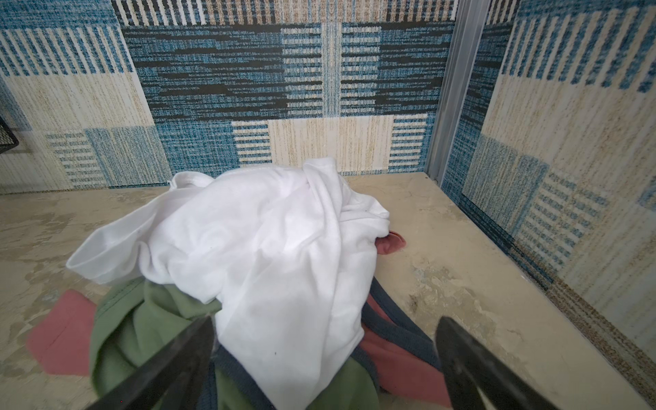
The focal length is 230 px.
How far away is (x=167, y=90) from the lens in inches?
16.29

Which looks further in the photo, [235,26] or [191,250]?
[235,26]

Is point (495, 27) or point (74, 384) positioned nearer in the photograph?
point (74, 384)

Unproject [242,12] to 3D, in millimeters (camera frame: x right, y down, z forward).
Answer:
(-132, -285, 371)

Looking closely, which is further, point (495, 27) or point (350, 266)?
point (495, 27)

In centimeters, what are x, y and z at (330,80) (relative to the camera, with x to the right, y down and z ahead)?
(1.2, -21.2, 43.0)

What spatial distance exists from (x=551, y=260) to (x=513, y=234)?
0.192 ft

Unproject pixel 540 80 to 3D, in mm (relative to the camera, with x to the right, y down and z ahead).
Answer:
(272, -143, 290)

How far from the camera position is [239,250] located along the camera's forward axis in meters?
0.18

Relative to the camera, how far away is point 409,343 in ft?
0.60

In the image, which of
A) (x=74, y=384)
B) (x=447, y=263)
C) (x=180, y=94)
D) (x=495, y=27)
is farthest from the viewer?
(x=180, y=94)

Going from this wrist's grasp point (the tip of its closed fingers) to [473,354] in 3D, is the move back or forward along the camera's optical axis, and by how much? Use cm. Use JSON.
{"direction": "back", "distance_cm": 2.1}

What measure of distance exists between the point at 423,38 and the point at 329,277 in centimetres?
43.4

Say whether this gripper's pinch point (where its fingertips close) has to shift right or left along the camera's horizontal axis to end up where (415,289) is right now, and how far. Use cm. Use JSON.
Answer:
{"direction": "right", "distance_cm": 10.2}

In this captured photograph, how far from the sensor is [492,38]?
0.36 meters

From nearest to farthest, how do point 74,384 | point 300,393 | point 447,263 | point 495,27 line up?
point 300,393
point 74,384
point 447,263
point 495,27

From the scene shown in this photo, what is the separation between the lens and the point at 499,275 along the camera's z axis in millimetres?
269

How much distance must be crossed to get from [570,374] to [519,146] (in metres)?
0.26

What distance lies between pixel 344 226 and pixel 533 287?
0.23 metres

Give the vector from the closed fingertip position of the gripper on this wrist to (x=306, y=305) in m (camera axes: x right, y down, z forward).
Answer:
(-0.011, 0.017, 0.067)

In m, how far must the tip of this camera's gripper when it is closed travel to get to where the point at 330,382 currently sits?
0.08

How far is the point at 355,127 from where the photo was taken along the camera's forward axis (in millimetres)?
474

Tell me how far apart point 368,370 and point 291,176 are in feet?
0.55

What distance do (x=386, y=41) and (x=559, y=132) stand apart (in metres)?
0.29

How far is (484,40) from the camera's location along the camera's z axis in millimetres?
374

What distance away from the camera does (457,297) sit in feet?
0.81

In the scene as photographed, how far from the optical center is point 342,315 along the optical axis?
0.17 m
